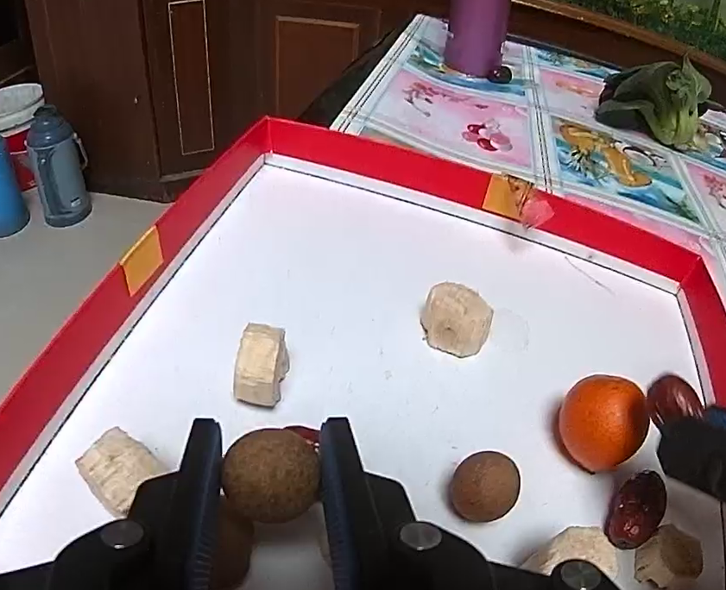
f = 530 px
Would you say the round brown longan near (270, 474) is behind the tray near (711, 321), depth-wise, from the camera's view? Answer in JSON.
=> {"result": false}
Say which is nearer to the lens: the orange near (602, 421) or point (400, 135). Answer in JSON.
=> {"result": "orange near (602, 421)"}
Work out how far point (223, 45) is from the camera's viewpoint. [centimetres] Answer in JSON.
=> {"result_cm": 128.7}
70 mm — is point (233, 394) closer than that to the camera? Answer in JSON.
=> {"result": false}
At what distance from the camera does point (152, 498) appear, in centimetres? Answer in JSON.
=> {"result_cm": 8.5}
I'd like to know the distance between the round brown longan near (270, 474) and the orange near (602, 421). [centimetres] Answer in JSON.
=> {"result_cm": 10.8}
